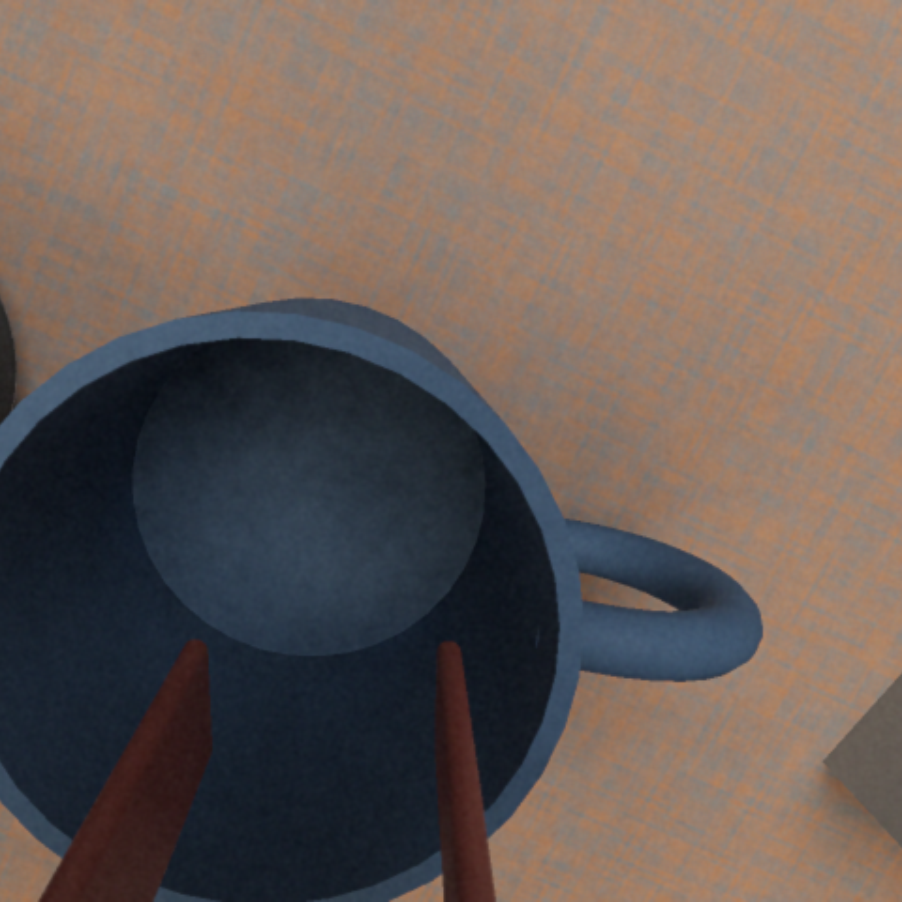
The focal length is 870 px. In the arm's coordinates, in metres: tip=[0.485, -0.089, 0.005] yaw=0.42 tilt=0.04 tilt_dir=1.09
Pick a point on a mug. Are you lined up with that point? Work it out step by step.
Mug: pixel (290, 594)
Where the gripper would land: (346, 529)
Gap right in the picture ≈ -0.012 m
Gap up in the picture ≈ -0.014 m
Picture right, in the arm's axes = (cos(yaw), sin(yaw)) = (cos(0.42), sin(0.42)) = (0.913, 0.408)
Picture up, in the arm's axes = (-sin(yaw), cos(yaw)) = (-0.408, 0.913)
Move = gap right · picture right + gap up · picture up = -0.012 · (0.913, 0.408) + (-0.014) · (-0.408, 0.913) = (-0.005, -0.018) m
New position = tip + move = (0.485, -0.089) + (-0.005, -0.018) = (0.480, -0.107) m
Length of the move = √((-0.005)² + (-0.018)²) = 0.019 m
Lined up (within 0.02 m)? 0.019 < 0.02, so yes
